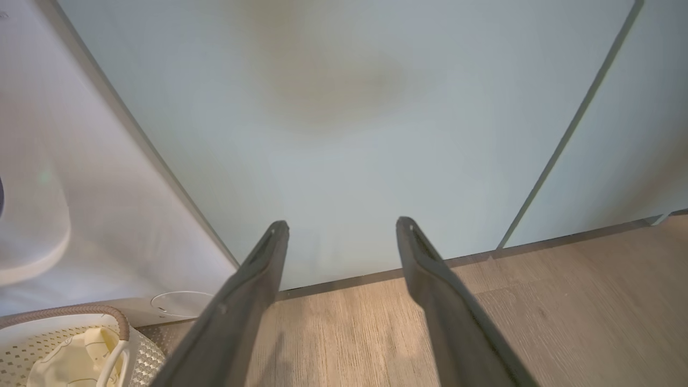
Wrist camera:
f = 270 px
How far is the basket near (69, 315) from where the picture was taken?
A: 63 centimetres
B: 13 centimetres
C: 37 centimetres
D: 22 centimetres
C: 37 centimetres
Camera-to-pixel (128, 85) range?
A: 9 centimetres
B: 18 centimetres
B: 18 centimetres
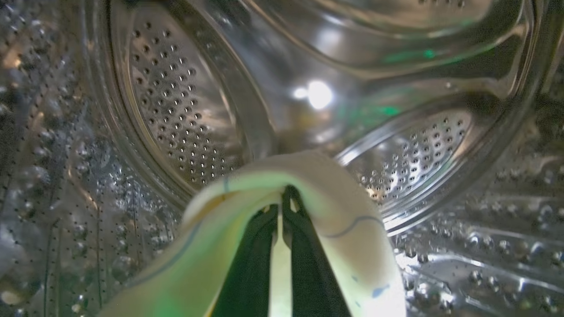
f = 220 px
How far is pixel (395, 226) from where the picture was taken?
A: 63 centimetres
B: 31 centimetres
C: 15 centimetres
B: 31 centimetres
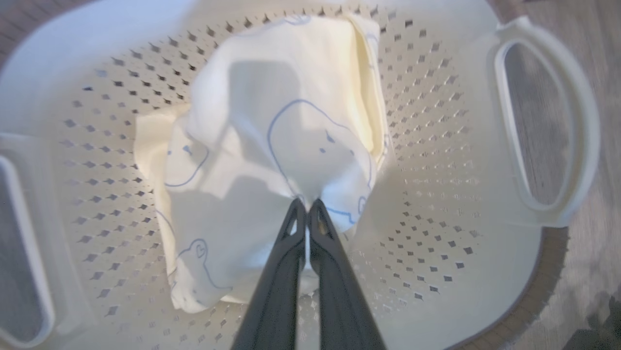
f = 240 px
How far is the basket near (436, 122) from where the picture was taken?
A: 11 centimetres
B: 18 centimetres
B: 18 centimetres
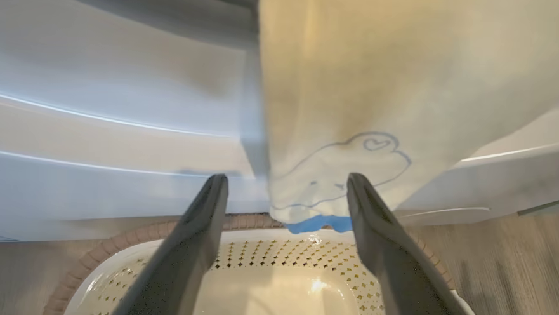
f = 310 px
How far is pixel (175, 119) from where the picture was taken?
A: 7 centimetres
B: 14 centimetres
B: 14 centimetres
